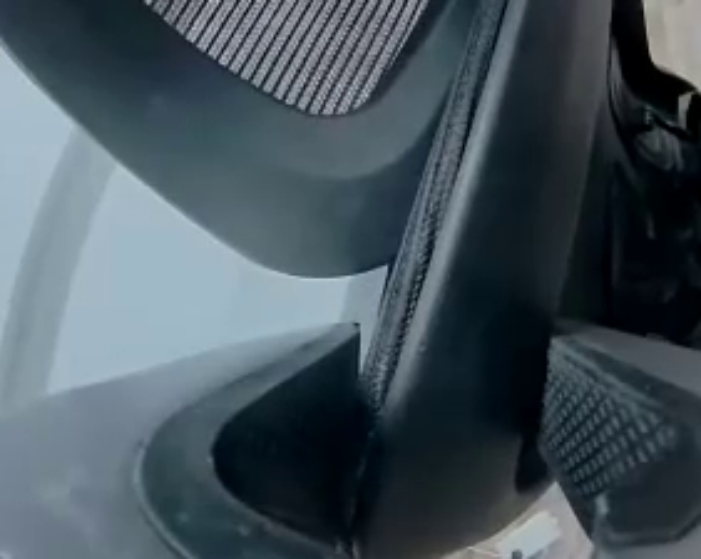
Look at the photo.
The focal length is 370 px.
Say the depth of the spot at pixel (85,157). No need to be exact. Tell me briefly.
Approximately 1.2 m.
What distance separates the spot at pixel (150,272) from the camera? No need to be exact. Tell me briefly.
I'd say 1.4 m.
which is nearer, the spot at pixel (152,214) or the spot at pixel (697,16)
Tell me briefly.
The closer one is the spot at pixel (697,16).
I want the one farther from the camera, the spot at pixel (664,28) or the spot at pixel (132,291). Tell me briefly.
the spot at pixel (132,291)
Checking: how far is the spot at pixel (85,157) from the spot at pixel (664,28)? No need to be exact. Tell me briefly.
I'd say 2.0 m.
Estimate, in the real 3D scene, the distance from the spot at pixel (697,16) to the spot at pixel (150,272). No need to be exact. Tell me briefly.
The distance is about 2.0 m.
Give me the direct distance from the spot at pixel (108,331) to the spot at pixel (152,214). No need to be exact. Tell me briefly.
Estimated: 0.4 m.
